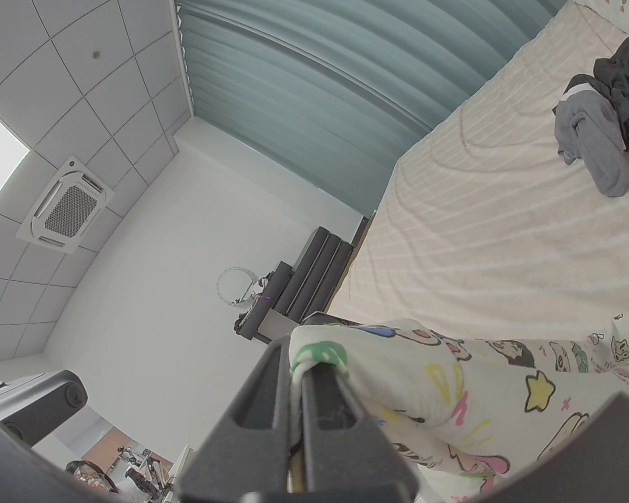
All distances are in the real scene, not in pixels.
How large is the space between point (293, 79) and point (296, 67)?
134 millimetres

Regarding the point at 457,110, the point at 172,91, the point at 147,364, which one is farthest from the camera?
the point at 147,364

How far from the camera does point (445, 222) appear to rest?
85.1cm

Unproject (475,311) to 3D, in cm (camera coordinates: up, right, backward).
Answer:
(-16.2, 40.9, -54.1)

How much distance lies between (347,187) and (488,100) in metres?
1.993

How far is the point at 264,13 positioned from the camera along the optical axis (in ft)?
3.836

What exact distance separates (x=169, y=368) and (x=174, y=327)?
545 mm

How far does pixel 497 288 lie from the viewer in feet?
1.664

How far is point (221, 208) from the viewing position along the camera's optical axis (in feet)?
9.919

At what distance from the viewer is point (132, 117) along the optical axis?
1.771 m

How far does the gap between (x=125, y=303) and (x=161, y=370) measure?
0.988 m

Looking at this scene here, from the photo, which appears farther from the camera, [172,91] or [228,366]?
[228,366]

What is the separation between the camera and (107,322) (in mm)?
2368

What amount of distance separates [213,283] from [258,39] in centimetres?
274.1

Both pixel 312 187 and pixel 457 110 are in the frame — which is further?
pixel 312 187

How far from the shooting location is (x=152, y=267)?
8.730 ft

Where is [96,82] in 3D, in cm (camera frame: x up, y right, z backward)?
(135.9, -180.4, -110.7)

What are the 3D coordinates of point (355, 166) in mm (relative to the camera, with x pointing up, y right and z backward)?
(887, 451, -2373)

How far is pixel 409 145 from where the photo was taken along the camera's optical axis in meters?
1.826

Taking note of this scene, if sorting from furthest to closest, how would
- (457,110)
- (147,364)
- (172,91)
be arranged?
(147,364) > (172,91) > (457,110)

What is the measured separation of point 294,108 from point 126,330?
132.42 inches

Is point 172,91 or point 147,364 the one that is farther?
point 147,364

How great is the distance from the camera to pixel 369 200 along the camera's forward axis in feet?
9.231
